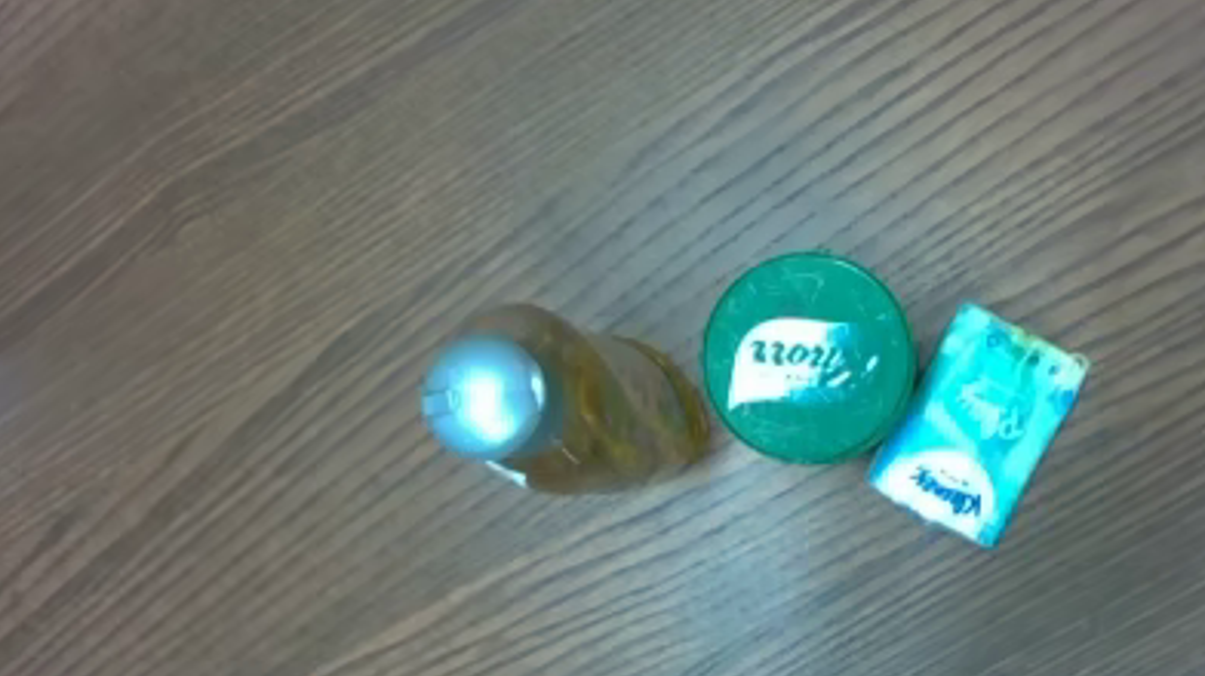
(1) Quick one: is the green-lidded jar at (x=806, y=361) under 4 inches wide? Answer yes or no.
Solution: yes
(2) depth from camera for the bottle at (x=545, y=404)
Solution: 9 inches
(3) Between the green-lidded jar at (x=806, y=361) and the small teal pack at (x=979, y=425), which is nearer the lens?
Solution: the green-lidded jar
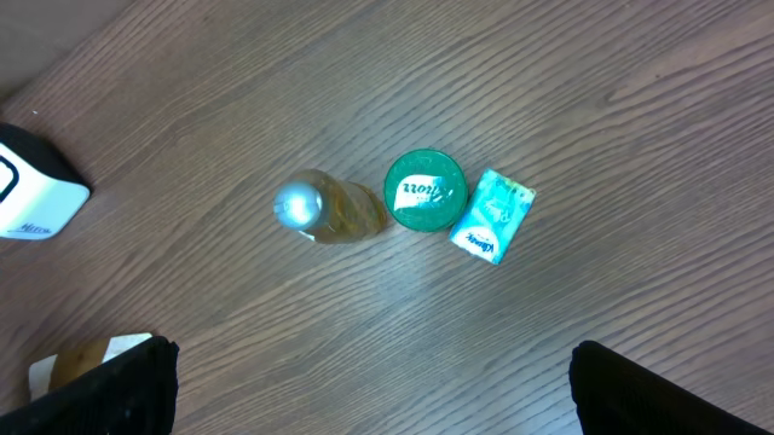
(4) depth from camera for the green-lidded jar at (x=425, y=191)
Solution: 12 inches
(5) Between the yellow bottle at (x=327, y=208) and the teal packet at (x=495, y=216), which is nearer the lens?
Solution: the yellow bottle
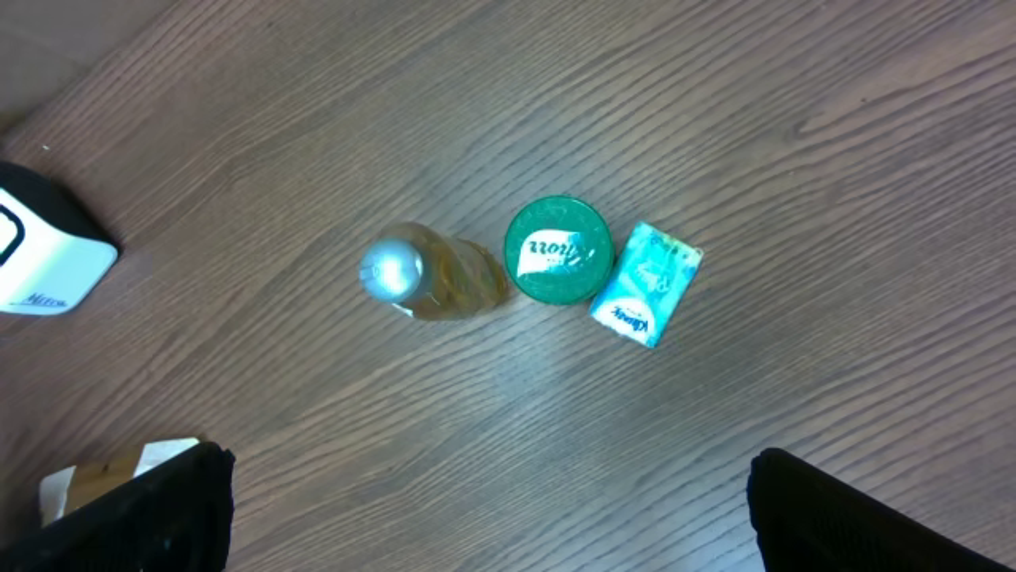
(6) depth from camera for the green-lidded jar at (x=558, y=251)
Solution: 12 inches
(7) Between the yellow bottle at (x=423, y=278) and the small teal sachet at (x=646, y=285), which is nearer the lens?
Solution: the yellow bottle
